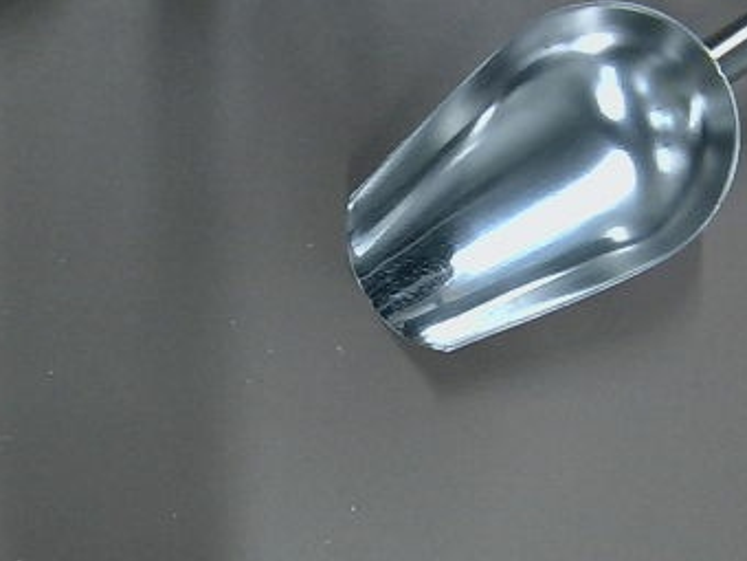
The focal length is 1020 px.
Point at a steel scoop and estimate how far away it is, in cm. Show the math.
Location: (556, 179)
Endpoints: (587, 5), (726, 189)
Span in pixels = √((726 - 587)² + (189 - 5)²) = 231 px
Real span ≈ 8.4 cm
Depth = focal length · real span / span in pixels = 1020 · 8.4 / 231 = 37.1 cm
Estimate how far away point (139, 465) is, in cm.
40.2
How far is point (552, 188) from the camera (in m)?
0.37
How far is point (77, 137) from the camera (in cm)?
40.6
